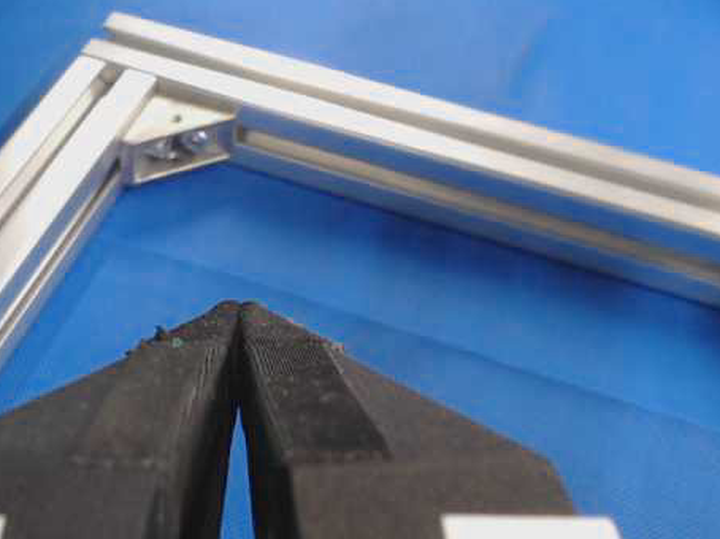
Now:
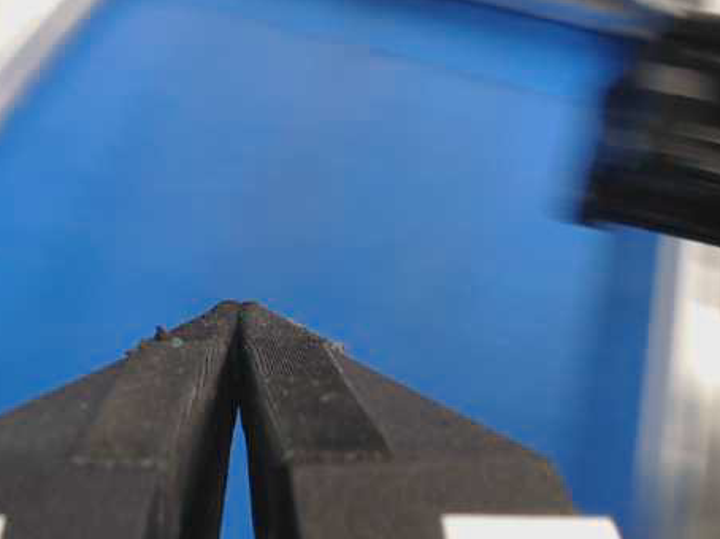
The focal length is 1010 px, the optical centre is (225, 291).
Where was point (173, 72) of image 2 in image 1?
hidden
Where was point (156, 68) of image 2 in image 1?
hidden
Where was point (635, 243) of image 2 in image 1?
out of view
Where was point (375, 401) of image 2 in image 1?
on the gripper
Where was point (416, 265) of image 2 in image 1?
out of view
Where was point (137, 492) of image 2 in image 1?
on the gripper
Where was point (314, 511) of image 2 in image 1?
on the gripper
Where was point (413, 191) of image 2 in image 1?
out of view
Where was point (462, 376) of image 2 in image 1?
out of view
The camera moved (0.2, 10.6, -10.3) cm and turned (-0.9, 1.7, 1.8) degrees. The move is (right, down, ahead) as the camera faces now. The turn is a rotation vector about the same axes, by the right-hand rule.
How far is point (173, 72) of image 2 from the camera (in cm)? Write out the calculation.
In image 1: hidden, so can't triangulate
Estimated depth: about 38.3 cm
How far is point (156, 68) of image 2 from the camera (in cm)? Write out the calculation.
In image 1: hidden, so can't triangulate
Estimated depth: about 38.4 cm
